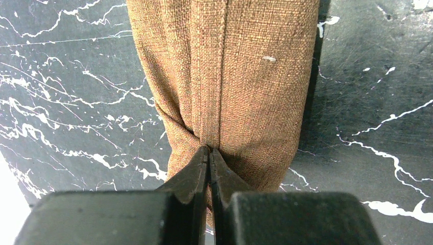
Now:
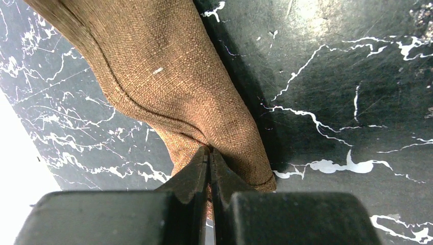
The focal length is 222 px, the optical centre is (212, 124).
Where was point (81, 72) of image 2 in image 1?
[86, 40]
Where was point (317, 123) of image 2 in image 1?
[398, 168]
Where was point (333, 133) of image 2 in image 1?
[412, 181]
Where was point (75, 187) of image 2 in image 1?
[32, 164]
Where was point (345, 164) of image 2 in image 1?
[411, 210]
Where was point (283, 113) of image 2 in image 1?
[361, 149]
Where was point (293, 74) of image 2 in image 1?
[392, 116]
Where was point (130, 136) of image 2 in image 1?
[139, 128]
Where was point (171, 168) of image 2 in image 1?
hidden
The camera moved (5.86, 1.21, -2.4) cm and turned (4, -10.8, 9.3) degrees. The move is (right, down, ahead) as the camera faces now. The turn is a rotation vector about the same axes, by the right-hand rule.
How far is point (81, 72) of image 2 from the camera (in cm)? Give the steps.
In image 1: (86, 40)
Lens distortion: small
With the camera's turn undone = (86, 40) rotated by (-4, 10.8, -9.3) degrees = (129, 79)
Disparity in x = 129 - 81 = 48 px
Pixels from centre = 129 - 212 = -83 px
Depth = (focal length * move right - pixels from centre * move ahead) / disparity = (222 * 5.86 - (-83) * (-2.4)) / 48 = (1300.92 - 199.2) / 48 = 1101.72 / 48 = 23.0 cm
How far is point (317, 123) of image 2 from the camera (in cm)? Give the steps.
In image 1: (398, 168)
Lens distortion: small
With the camera's turn undone = (398, 168) rotated by (-4, 10.8, -9.3) degrees = (495, 154)
Disparity in x = 495 - 317 = 178 px
Pixels from centre = 495 - 212 = 283 px
Depth = (focal length * move right - pixels from centre * move ahead) / disparity = (222 * 5.86 - 283 * (-2.4)) / 178 = (1300.92 - (-679.2)) / 178 = 1980.12 / 178 = 11.1 cm
